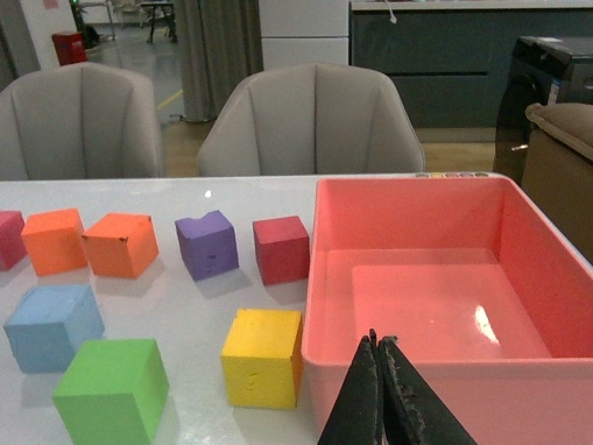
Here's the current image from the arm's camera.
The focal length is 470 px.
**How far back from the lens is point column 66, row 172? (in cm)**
111.4

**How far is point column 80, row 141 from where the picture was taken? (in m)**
1.091

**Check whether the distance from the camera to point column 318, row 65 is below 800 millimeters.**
Nope

